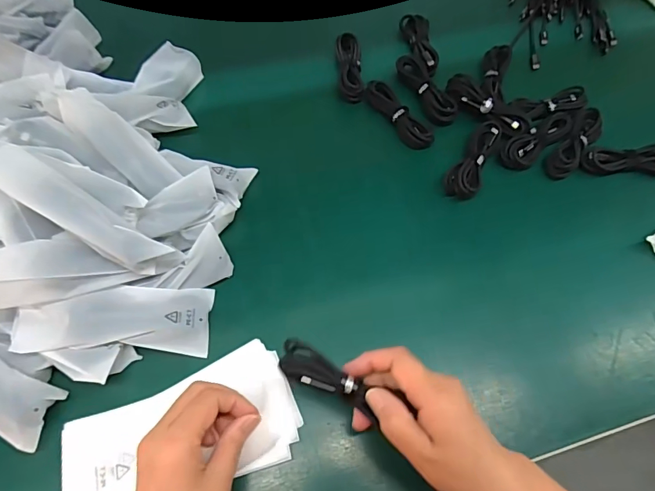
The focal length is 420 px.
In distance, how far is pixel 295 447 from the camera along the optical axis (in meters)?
0.34

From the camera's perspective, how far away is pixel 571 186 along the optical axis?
1.561 ft

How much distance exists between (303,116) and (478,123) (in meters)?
0.21

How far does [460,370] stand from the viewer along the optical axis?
384 mm

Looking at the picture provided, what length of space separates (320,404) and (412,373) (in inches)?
4.30

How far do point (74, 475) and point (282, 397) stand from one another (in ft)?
0.55

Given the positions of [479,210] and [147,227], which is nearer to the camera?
[147,227]

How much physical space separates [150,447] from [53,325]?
0.14m

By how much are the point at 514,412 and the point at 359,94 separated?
0.40 metres

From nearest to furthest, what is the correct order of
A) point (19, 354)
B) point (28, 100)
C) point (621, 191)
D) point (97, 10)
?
1. point (19, 354)
2. point (28, 100)
3. point (621, 191)
4. point (97, 10)

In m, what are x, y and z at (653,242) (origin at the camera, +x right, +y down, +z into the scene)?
(0.339, -0.003, 0.434)

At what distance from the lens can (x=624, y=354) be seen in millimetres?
394

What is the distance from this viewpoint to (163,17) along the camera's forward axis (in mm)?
636

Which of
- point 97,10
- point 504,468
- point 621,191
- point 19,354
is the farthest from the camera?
point 97,10

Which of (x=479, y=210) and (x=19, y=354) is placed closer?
(x=19, y=354)

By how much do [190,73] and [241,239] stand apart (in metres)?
0.23

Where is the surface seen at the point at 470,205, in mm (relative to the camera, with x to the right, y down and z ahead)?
(158, -44, 459)

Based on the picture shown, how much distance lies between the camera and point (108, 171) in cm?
40.0

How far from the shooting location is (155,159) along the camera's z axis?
1.363 ft

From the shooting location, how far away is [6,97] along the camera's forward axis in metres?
0.40

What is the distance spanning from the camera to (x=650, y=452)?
1.05 m

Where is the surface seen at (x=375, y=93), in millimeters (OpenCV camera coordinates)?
(60, -189, 520)
